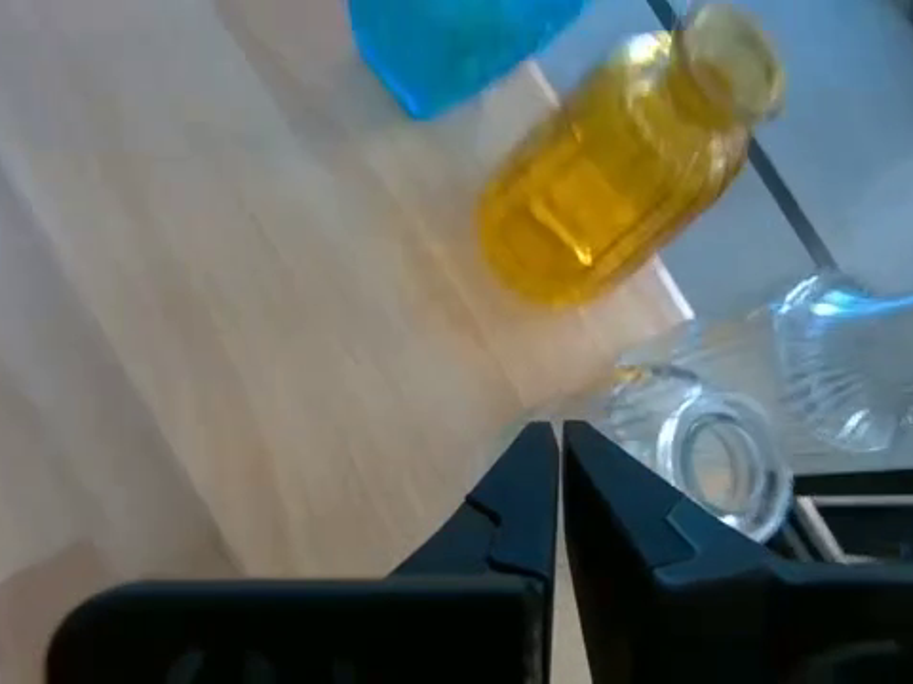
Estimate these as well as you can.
Query: Is it wrong to say that the blue vase seen at column 440, row 46 sits right of the yellow vase seen at column 626, row 164 from the camera's point of view?
Result: yes
Query: Swinging the camera right or left: which one points it more at the yellow vase seen at column 626, row 164?
Result: right
Query: In top-left-origin pixel coordinates, would checking whether the y of the yellow vase seen at column 626, row 164 is below the y of the blue vase seen at column 440, row 46 numerically return true?
Result: no
